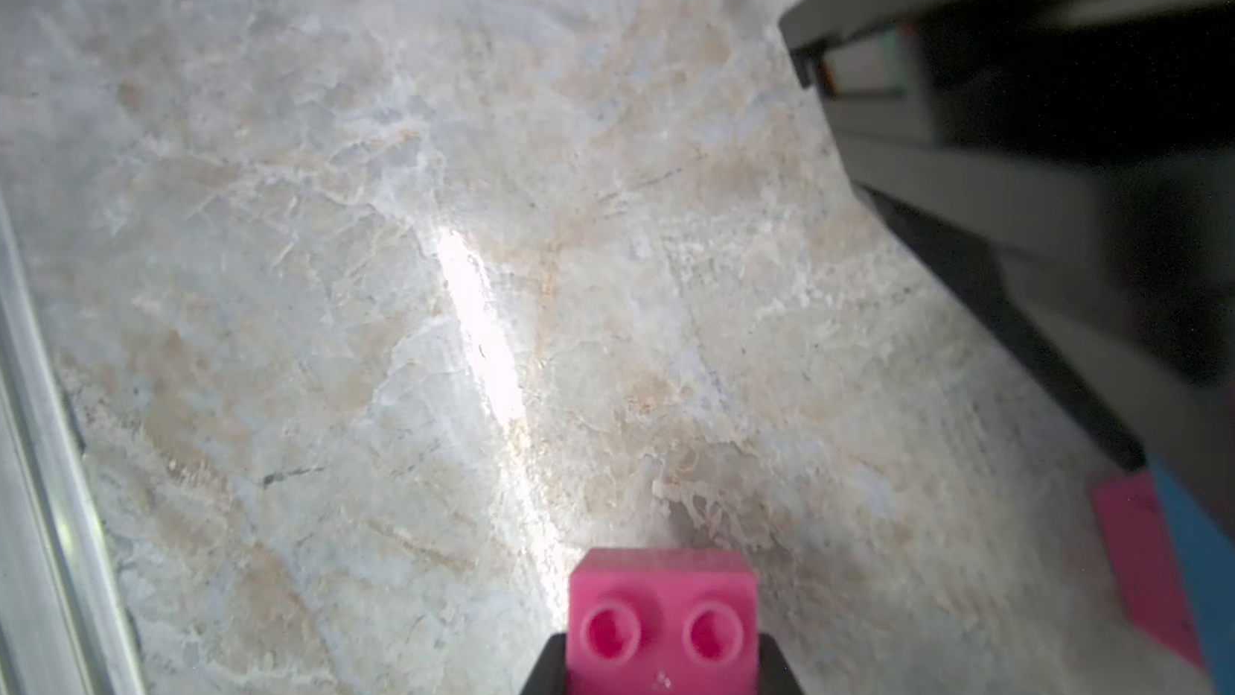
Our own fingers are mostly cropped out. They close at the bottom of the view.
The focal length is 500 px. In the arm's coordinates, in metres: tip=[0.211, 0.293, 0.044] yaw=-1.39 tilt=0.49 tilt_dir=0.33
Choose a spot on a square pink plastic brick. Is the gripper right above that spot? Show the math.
Square pink plastic brick: pixel (662, 638)
Where the gripper would land: (679, 662)
Offset right in the picture ≈ -0.002 m
Offset up in the picture ≈ 0.009 m
Picture right, in the arm's axes = (cos(yaw), sin(yaw)) = (cos(-1.39), sin(-1.39)) = (0.180, -0.984)
Picture up, in the arm's axes = (-sin(yaw), cos(yaw)) = (0.984, 0.180)
Move = offset right × picture right + offset up × picture up = -0.002 × (0.180, -0.984) + 0.009 × (0.984, 0.180) = (0.008, 0.004) m
Goal = tip + move = (0.211, 0.293) + (0.008, 0.004) = (0.219, 0.297) m
Distance to move = √(0.008² + 0.004²) = 0.009 m
Lined up (within 0.02 m)? 0.009 < 0.02, so yes
